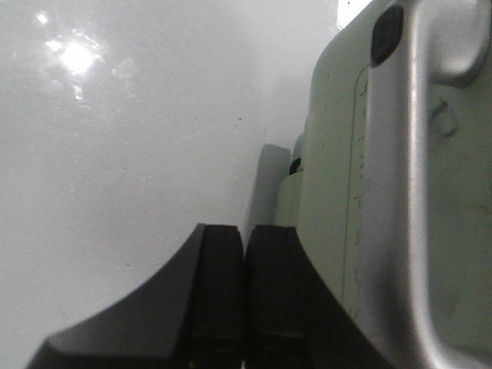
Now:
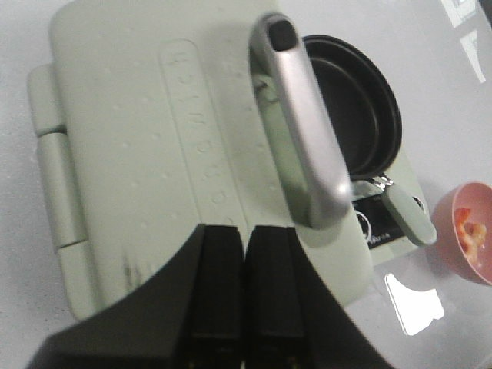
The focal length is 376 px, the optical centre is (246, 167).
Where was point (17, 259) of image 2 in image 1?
hidden
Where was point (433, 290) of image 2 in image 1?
out of view
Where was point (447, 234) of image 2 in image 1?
out of view
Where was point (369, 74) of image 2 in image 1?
out of view
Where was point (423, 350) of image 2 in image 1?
out of view
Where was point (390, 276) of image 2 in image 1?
out of view
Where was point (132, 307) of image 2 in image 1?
on the gripper
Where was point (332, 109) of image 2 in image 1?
out of view
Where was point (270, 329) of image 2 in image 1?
on the gripper
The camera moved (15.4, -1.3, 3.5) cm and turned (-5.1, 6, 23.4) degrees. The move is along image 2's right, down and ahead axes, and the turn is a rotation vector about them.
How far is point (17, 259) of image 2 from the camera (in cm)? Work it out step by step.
In image 1: hidden, so can't triangulate
Depth ~ 29.3 cm
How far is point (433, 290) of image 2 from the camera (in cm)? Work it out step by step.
In image 1: out of view, so can't triangulate
Depth ~ 47.9 cm
